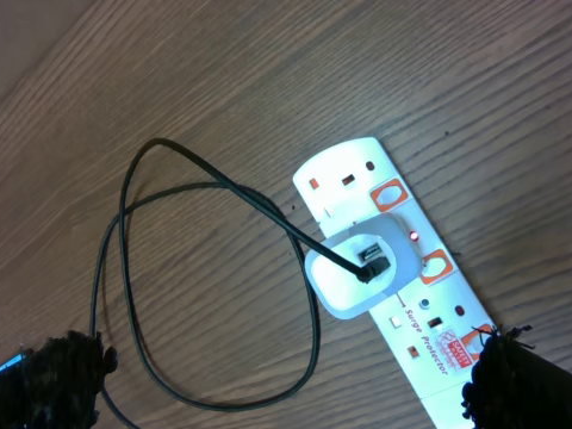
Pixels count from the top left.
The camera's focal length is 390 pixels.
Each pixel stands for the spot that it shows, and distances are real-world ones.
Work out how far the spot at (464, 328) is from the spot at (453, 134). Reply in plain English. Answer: About 12.8cm.
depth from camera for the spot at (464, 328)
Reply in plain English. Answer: 24.1cm or so.
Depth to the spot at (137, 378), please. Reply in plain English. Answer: That's 37.7cm.
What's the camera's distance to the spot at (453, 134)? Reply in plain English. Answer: About 26.1cm from the camera.
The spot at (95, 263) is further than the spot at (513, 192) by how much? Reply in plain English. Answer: By about 14.2cm.
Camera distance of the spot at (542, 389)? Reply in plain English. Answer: Roughly 7.1cm from the viewpoint.
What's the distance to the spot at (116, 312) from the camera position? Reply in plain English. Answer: It's about 38.3cm away.
